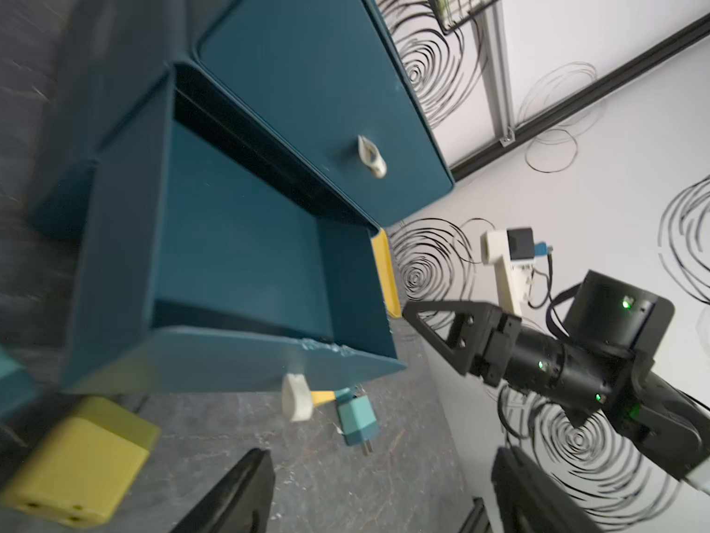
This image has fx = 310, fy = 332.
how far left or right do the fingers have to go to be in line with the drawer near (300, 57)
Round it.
Left by 4cm
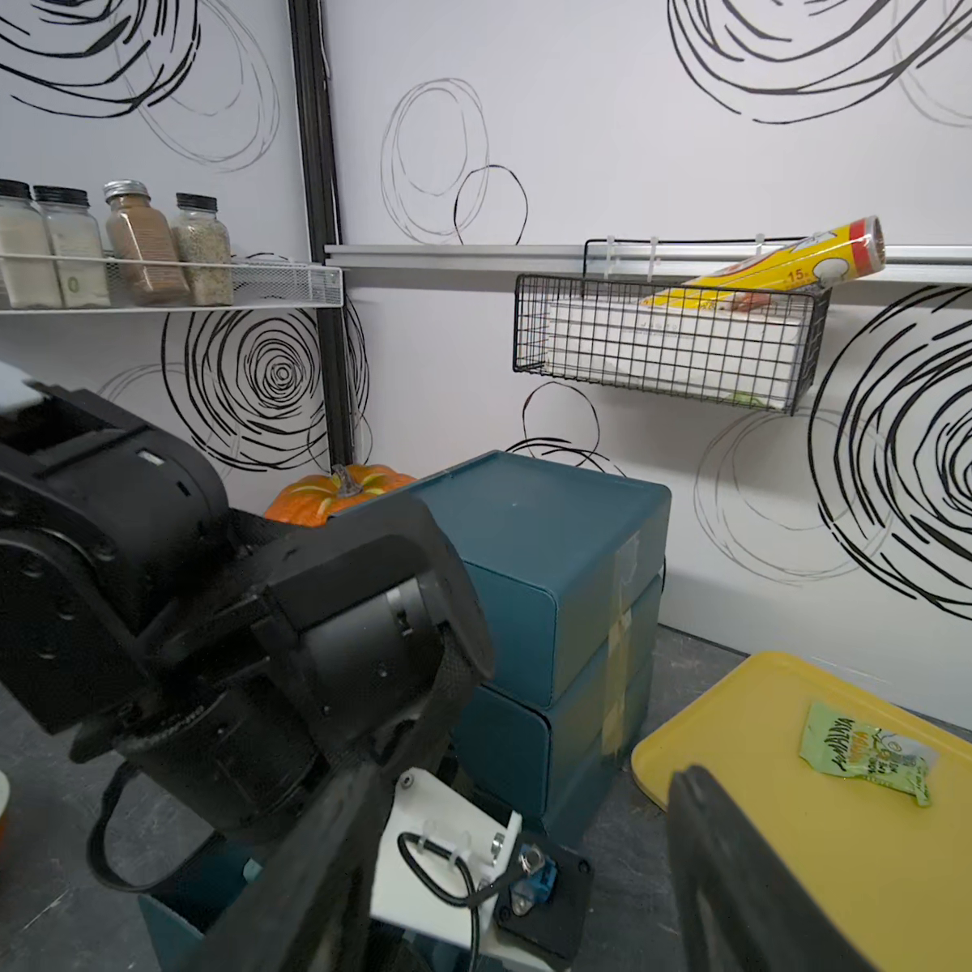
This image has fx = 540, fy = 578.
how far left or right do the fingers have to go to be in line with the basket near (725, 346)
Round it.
Right by 16cm
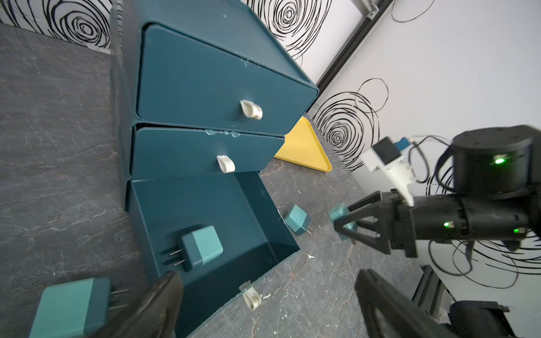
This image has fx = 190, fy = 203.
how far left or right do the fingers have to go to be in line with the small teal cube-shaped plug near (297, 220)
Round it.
Right by 6cm
